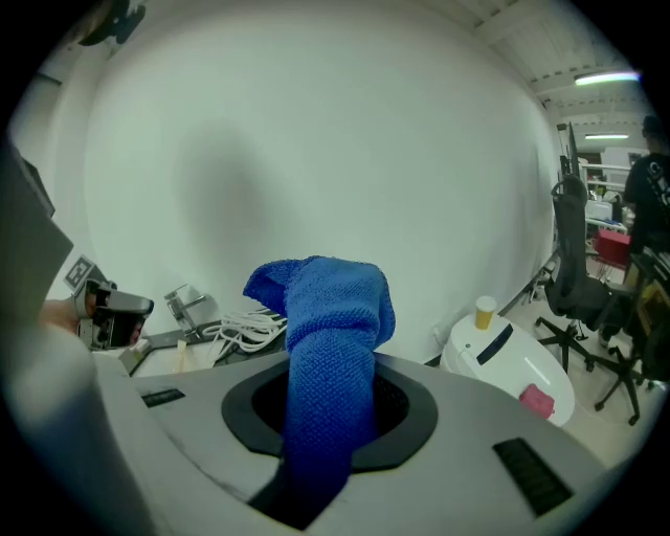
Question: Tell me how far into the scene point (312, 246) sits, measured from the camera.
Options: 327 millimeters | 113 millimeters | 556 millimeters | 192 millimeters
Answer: 556 millimeters

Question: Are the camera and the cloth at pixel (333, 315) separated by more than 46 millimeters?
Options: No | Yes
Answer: Yes

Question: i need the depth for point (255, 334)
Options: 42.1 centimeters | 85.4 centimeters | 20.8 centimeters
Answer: 42.1 centimeters

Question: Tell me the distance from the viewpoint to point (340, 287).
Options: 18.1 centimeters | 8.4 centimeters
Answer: 8.4 centimeters

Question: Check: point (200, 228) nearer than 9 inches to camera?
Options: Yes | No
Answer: No

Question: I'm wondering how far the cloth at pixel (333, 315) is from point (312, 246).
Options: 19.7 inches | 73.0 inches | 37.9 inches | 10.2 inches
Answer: 19.7 inches

